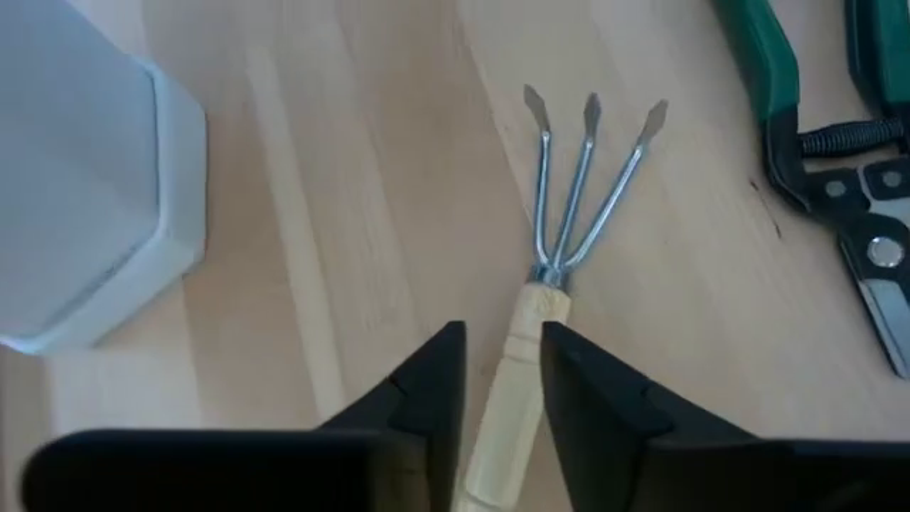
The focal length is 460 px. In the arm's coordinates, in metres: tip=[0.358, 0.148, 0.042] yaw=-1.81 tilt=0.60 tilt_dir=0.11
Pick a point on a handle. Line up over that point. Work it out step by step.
Handle: at (512, 406)
Spot straight below the gripper: (518, 345)
Error right in the picture ≈ -0.003 m
Error up in the picture ≈ -0.019 m
Picture right, in the arm's axes = (cos(yaw), sin(yaw)) = (cos(-1.81), sin(-1.81)) = (-0.237, -0.972)
Picture up, in the arm's axes = (-sin(yaw), cos(yaw)) = (0.972, -0.237)
Move = error right × picture right + error up × picture up = -0.003 × (-0.237, -0.972) + (-0.019) × (0.972, -0.237) = (-0.018, 0.007) m
New position = tip + move = (0.358, 0.148) + (-0.018, 0.007) = (0.340, 0.155) m
Length of the move = √((-0.018)² + 0.007²) = 0.019 m
Lined up before the move (within 0.02 m)? 0.019 < 0.02, so yes
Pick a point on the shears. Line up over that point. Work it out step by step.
Shears: at (825, 171)
Spot straight below the gripper: (518, 345)
Error right in the picture ≈ 0.095 m
Error up in the picture ≈ 0.051 m
Picture right, in the arm's axes = (cos(yaw), sin(yaw)) = (cos(-1.81), sin(-1.81)) = (-0.237, -0.972)
Picture up, in the arm's axes = (-sin(yaw), cos(yaw)) = (0.972, -0.237)
Move = error right × picture right + error up × picture up = 0.095 × (-0.237, -0.972) + 0.051 × (0.972, -0.237) = (0.027, -0.104) m
New position = tip + move = (0.358, 0.148) + (0.027, -0.104) = (0.385, 0.044) m
Length of the move = √(0.027² + (-0.104)²) = 0.107 m
Lined up before the move (within 0.02 m)? 0.107 ≥ 0.02, so no
